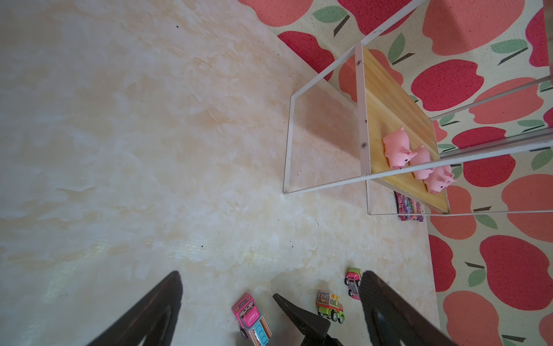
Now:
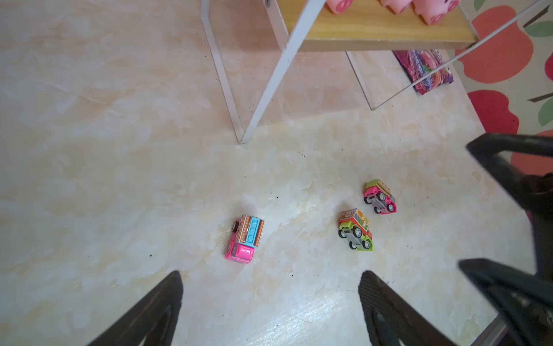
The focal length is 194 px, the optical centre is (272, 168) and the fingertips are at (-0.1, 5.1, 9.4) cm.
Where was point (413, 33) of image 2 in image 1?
[418, 192]
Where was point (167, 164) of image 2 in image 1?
[237, 184]
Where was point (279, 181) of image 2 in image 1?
[297, 235]
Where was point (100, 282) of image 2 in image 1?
[164, 248]
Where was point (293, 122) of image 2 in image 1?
[319, 196]
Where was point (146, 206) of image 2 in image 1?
[213, 207]
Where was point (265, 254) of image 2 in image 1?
[271, 286]
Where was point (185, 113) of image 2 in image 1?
[260, 154]
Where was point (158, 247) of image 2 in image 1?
[208, 242]
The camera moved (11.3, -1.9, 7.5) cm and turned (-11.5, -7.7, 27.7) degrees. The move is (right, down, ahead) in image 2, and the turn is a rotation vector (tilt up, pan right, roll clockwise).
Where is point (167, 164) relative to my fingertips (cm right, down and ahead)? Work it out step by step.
In image 1: (237, 184)
Lens distortion: small
Without the rotation = (237, 184) rotated by (11.5, 7.7, -27.7) degrees = (265, 155)
Parallax in x = 265 - 167 = 98 px
Pixels from centre = 265 - 272 = -7 px
Depth = (focal length × move right - pixels from centre × move ahead) / parallax = (194 × 11.3 - (-7) × 7.5) / 98 = (2192.2 - (-52.5)) / 98 = 2244.7 / 98 = 22.9 cm
Right of the camera = (x - centre x) × depth / focal length = (167 - 272) × 22.9 / 194 = -12.4 cm
Down from the camera = (y - centre y) × depth / focal length = (164 - 168) × 22.9 / 194 = -0.5 cm
Offset = (right, down, depth) - fingertips = (-12.4, -0.5, 22.9) - (-0.1, 5.1, 9.4) = (-12.3, -5.6, 13.5) cm
If I closed now, would that point be between the fingertips? no
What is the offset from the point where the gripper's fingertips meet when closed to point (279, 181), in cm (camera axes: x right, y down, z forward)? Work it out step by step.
In image 1: (297, 235)
Lens distortion: small
Without the rotation = (297, 235) rotated by (11.5, 7.7, -27.7) degrees = (341, 172)
Parallax in x = 341 - 279 = 62 px
Pixels from centre = 341 - 272 = 69 px
Depth = (focal length × move right - pixels from centre × move ahead) / parallax = (194 × 11.3 - 69 × 7.5) / 62 = (2192.2 - 517.5) / 62 = 1674.7 / 62 = 27.0 cm
Right of the camera = (x - centre x) × depth / focal length = (279 - 272) × 27.0 / 194 = 1.0 cm
Down from the camera = (y - centre y) × depth / focal length = (181 - 168) × 27.0 / 194 = 1.8 cm
Offset = (right, down, depth) - fingertips = (1.0, 1.8, 27.0) - (-0.1, 5.1, 9.4) = (1.1, -3.3, 17.6) cm
If I closed now, would that point be between the fingertips? no
